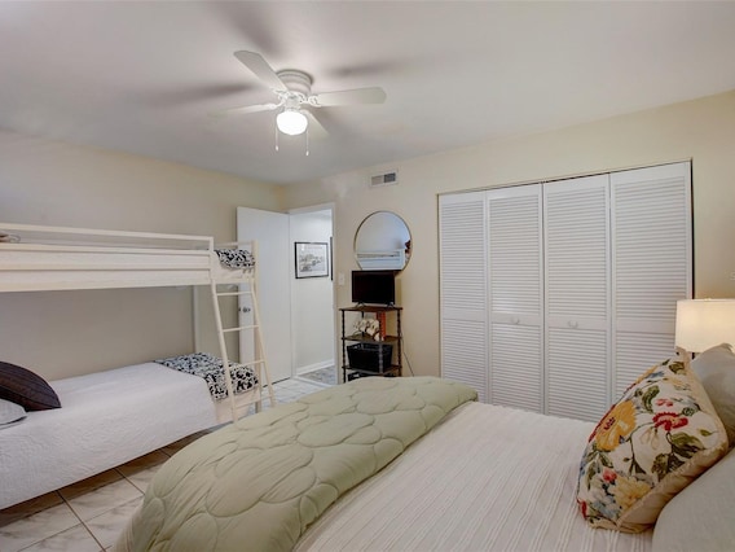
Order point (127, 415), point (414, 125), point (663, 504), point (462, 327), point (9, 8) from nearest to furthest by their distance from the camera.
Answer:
1. point (663, 504)
2. point (9, 8)
3. point (127, 415)
4. point (414, 125)
5. point (462, 327)

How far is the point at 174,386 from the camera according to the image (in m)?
2.59

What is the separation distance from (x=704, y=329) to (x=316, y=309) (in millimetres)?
4143

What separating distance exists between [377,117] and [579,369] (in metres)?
2.42

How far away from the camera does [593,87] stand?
2.22m

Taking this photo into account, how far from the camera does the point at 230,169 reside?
3822 millimetres

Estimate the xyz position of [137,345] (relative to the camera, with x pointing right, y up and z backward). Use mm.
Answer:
(-2103, -631, -3312)

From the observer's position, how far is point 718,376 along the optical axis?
1.09 meters

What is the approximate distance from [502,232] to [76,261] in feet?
9.98

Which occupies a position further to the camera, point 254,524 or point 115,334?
point 115,334

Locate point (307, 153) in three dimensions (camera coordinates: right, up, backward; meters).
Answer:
(-0.54, 1.09, -3.23)

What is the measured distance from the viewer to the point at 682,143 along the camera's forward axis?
2448mm

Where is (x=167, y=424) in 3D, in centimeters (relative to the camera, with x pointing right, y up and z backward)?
(-137, -101, -248)

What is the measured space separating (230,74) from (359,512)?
2.12 metres

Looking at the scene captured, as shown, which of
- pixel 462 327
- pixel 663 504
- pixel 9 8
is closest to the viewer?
pixel 663 504

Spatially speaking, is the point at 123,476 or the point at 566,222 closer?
the point at 123,476

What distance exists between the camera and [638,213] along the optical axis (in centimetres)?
259

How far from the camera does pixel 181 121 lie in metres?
2.57

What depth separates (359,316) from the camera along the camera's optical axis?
4.07 metres

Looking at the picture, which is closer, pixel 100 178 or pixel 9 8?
pixel 9 8

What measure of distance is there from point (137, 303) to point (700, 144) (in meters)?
4.50

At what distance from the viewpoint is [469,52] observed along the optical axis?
1832mm

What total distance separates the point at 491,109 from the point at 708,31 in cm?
108
